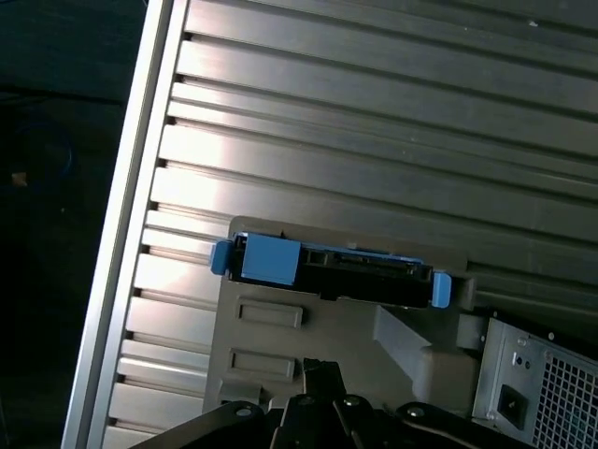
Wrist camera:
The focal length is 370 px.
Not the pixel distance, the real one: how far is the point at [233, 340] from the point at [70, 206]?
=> Approx. 107.3 cm
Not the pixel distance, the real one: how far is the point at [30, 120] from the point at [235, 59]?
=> Approx. 115.3 cm
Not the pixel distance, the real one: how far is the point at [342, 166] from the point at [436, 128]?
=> Approx. 9.5 cm
